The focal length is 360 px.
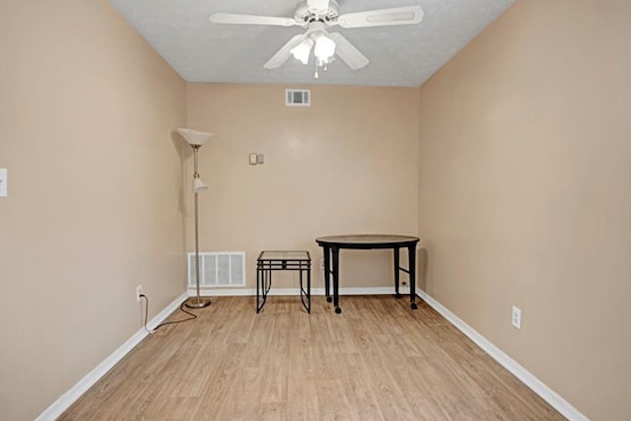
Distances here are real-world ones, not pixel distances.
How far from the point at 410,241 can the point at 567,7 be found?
214 cm

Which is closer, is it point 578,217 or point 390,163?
point 578,217

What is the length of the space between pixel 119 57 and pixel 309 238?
2.39 metres

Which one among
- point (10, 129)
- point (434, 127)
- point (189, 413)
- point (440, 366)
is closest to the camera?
point (10, 129)

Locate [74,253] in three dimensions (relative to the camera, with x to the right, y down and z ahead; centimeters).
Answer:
(-129, 23, 195)

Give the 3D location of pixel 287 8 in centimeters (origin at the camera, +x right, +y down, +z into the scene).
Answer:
(-18, -130, 229)

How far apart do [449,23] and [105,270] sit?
9.26ft

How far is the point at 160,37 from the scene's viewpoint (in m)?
2.73

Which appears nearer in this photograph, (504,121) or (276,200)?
(504,121)

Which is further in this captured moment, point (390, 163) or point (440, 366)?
point (390, 163)

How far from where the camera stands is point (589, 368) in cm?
164

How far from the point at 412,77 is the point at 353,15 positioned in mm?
1938

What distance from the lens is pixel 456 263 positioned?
9.99 feet

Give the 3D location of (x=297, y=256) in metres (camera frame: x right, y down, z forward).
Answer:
(-0.17, 0.45, 3.51)

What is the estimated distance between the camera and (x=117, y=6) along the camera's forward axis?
2.29 m

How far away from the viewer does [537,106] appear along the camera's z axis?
6.57 feet

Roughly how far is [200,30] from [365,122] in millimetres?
1952

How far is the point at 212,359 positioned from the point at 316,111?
104 inches

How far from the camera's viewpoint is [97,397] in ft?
6.44

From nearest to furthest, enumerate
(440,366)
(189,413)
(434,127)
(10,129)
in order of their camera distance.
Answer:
(10,129), (189,413), (440,366), (434,127)

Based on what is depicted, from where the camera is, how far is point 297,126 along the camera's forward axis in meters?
3.90

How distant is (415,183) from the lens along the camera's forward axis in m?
4.00

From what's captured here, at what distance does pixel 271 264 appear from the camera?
3.55 meters
